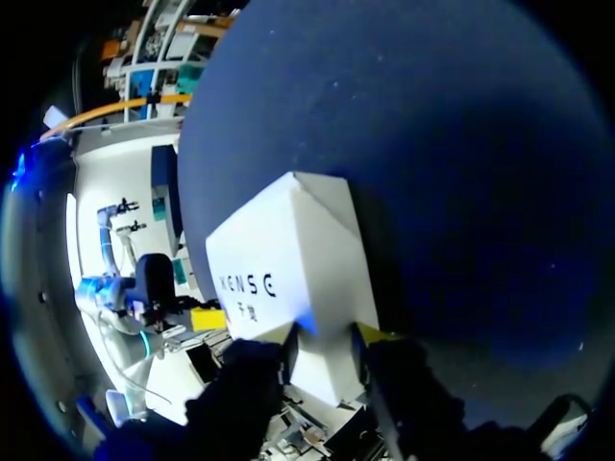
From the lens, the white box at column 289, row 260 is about 10.0 cm away.
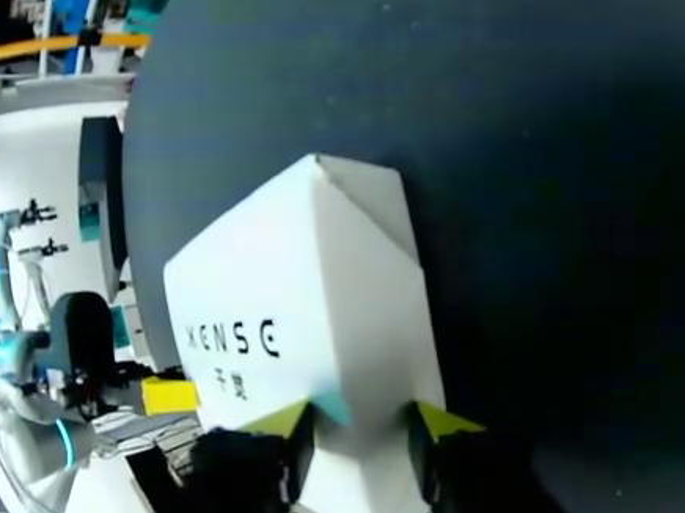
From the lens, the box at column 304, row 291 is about 10.2 cm away.
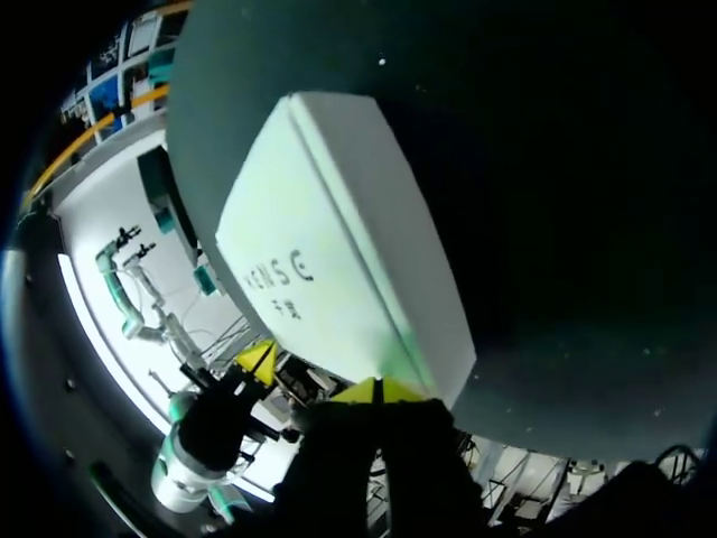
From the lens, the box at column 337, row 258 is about 8.0 cm away.
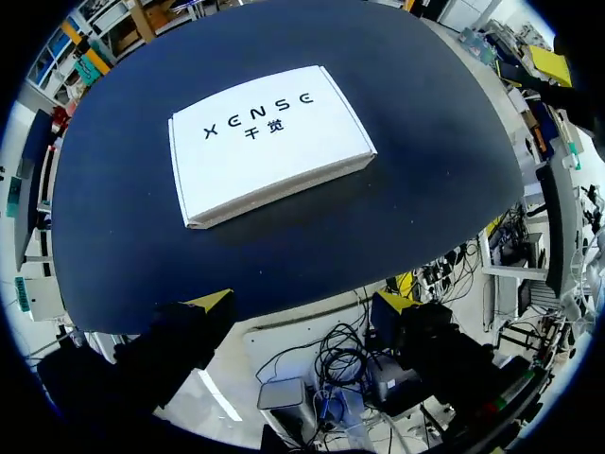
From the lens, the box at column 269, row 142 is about 17.8 cm away.
